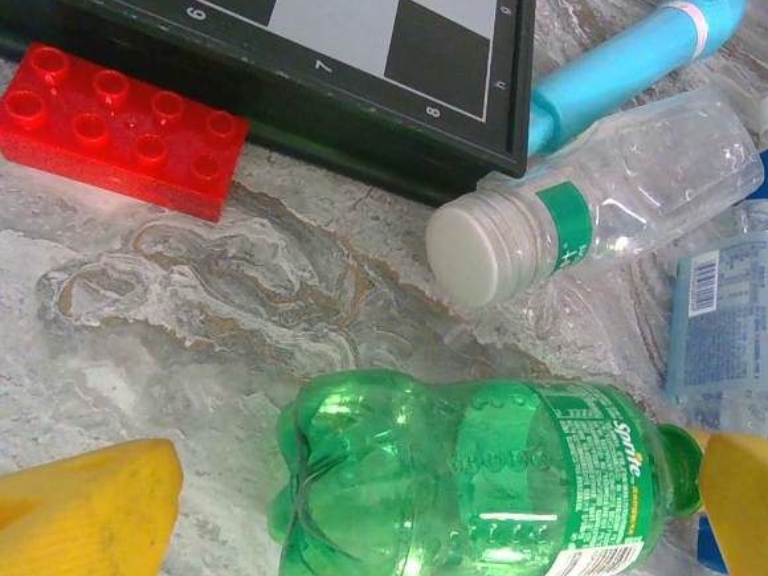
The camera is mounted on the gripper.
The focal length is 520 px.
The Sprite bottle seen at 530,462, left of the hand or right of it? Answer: Looks like right.
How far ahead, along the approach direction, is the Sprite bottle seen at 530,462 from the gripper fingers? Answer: Looks like 3.5 centimeters.
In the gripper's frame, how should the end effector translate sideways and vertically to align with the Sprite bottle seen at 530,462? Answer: The gripper should go 2.5 centimeters right and 3.4 centimeters down.
